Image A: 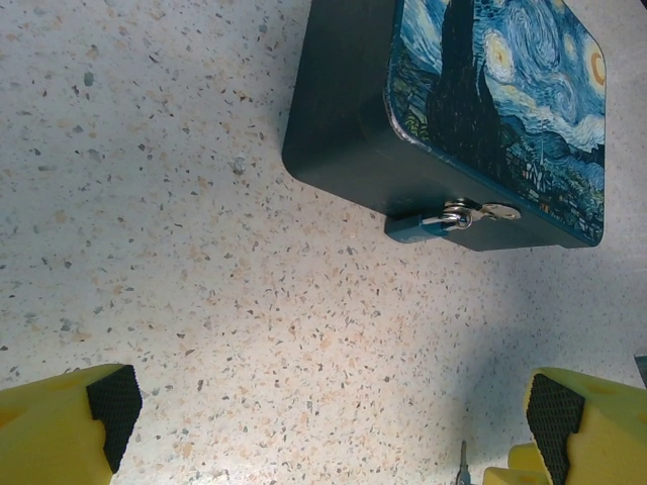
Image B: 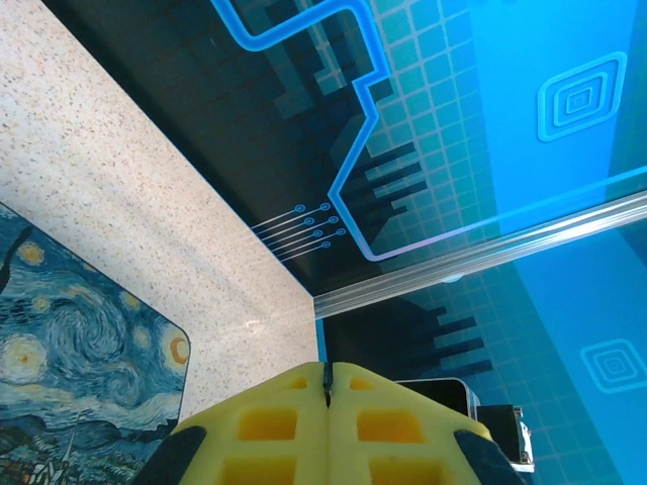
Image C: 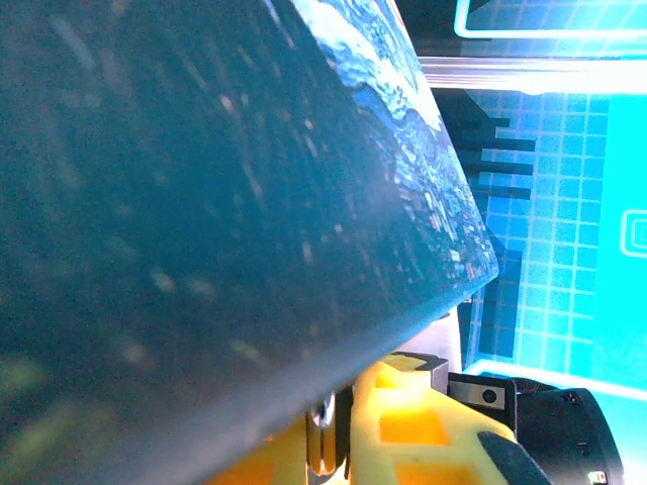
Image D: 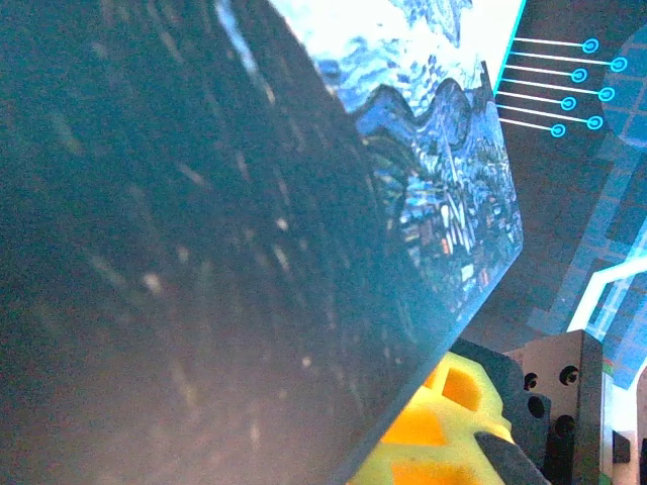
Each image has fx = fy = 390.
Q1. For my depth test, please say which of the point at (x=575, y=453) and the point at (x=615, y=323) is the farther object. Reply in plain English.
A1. Measured from the camera, the farther of the point at (x=575, y=453) and the point at (x=615, y=323) is the point at (x=615, y=323).

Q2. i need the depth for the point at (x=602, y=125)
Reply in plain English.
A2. Seen from the camera, the point at (x=602, y=125) lies at a depth of 0.520 m.

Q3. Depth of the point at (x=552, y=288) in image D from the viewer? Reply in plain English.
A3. As far as I can tell, the point at (x=552, y=288) in image D is 0.582 m from the camera.

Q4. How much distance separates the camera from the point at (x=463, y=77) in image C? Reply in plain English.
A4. Measured from the camera, the point at (x=463, y=77) in image C is 0.697 m away.

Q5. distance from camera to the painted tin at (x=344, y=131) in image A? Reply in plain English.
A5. The painted tin at (x=344, y=131) in image A sits 0.150 m from the camera.

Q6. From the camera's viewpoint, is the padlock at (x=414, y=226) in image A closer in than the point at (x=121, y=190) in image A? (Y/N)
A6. N

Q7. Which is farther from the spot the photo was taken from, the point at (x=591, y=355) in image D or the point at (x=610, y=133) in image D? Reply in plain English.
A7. Between the point at (x=591, y=355) in image D and the point at (x=610, y=133) in image D, the more distant from the lens is the point at (x=610, y=133) in image D.

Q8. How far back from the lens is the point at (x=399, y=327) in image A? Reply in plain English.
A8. The point at (x=399, y=327) in image A is at a depth of 0.225 m.

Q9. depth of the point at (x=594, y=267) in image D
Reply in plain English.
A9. In camera coordinates, the point at (x=594, y=267) in image D has a depth of 0.548 m.

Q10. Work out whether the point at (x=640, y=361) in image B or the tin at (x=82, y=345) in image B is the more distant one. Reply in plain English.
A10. In terms of distance to the camera, between the point at (x=640, y=361) in image B and the tin at (x=82, y=345) in image B the larger belongs to the point at (x=640, y=361) in image B.

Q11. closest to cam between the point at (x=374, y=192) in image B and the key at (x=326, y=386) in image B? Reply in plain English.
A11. Of the two, the point at (x=374, y=192) in image B and the key at (x=326, y=386) in image B, the one nearest the camera is the key at (x=326, y=386) in image B.

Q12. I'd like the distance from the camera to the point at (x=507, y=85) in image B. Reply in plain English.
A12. The point at (x=507, y=85) in image B has a depth from the camera of 0.540 m.

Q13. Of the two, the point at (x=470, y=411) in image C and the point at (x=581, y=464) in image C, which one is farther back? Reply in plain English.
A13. As for the point at (x=470, y=411) in image C and the point at (x=581, y=464) in image C, the farther away is the point at (x=581, y=464) in image C.

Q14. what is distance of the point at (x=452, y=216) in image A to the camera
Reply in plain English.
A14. The estimated depth of the point at (x=452, y=216) in image A from the camera is 0.196 m.

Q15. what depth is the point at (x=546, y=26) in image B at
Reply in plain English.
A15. Measured from the camera, the point at (x=546, y=26) in image B is 0.485 m away.

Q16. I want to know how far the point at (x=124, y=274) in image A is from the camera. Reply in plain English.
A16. Relative to the camera, the point at (x=124, y=274) in image A sits at a depth of 0.146 m.

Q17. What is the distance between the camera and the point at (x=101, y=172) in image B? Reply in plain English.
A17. The point at (x=101, y=172) in image B appears at a camera distance of 0.382 m.

